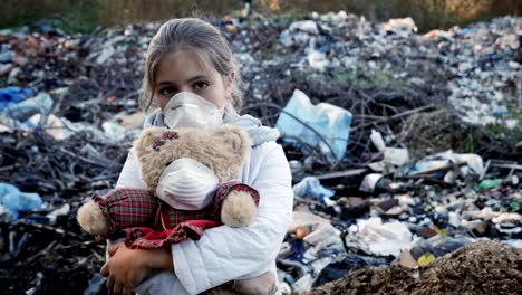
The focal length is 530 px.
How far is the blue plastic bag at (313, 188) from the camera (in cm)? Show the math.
Edges: (293, 185), (334, 192)
Real span ≈ 27.4 cm
Span in the image = sqrt((334 - 293)^2 + (192 - 185)^2) = 42 px
Depth = focal length * real span / span in the image = 530 * 27.4 / 42 = 345.8 cm
